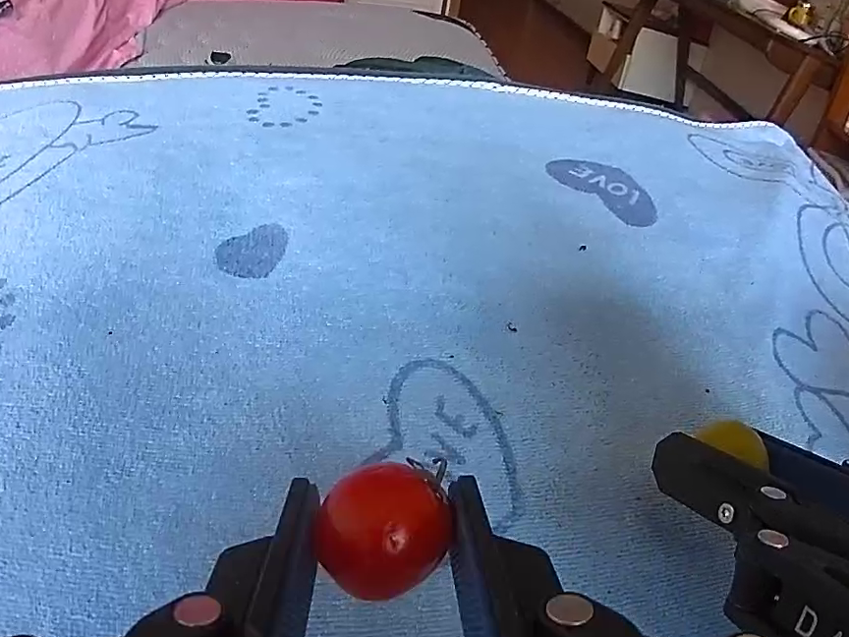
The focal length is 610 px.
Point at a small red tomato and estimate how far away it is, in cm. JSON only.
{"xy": [386, 524], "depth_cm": 10.6}
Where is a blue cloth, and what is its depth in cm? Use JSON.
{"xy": [36, 351], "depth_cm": 19.7}
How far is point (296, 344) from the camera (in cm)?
22.1
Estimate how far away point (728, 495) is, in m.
0.132
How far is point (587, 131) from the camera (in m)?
0.409
